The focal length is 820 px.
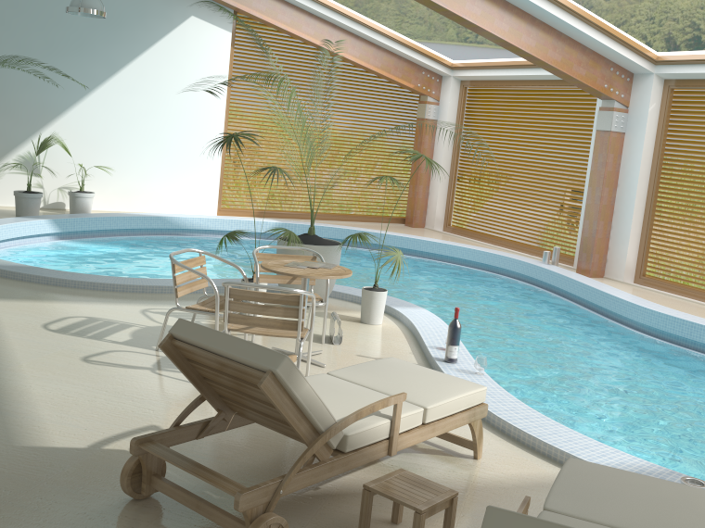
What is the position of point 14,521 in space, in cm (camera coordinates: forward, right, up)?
(354, -143, -109)

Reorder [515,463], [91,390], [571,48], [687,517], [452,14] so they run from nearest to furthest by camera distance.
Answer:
[687,517], [515,463], [91,390], [452,14], [571,48]

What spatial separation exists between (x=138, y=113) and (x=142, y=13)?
1.64 m

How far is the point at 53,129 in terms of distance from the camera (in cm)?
1333

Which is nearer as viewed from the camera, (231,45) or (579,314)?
(579,314)

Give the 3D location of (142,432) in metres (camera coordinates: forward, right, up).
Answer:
(4.65, -1.17, -0.94)

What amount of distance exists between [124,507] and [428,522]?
54.9 inches

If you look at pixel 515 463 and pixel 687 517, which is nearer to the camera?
pixel 687 517

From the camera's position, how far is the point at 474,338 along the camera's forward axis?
877 centimetres

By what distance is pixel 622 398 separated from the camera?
23.3ft

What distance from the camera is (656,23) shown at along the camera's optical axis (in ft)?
61.4

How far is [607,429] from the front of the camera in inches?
247

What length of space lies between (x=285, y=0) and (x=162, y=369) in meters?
10.1

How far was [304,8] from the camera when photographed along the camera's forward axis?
47.6 feet

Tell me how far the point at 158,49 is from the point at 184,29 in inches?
22.7

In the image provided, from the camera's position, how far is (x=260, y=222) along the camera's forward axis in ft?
47.1

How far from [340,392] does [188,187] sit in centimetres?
1085

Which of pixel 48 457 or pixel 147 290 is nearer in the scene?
pixel 48 457

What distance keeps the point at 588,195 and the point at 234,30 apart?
686cm

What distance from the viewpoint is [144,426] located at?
15.5 feet

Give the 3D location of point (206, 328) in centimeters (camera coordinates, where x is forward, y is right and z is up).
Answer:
(363, -64, -28)

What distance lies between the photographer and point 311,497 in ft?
13.2

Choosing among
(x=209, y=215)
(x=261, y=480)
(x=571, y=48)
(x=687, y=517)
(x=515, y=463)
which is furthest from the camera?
(x=209, y=215)
